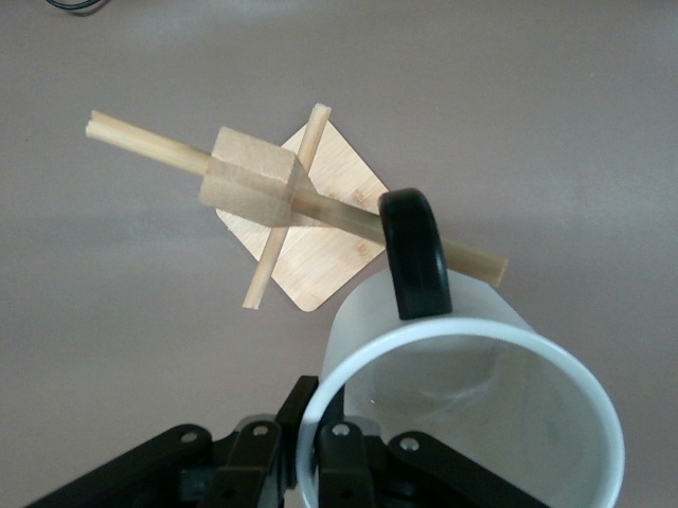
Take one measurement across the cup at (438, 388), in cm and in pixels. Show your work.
Real span ≈ 8.0 cm
Endpoints: (318, 388), (603, 388)
Span in the image = 603 - 318 = 285 px
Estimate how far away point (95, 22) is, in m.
0.451
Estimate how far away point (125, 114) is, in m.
0.457
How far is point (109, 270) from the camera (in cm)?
46.9
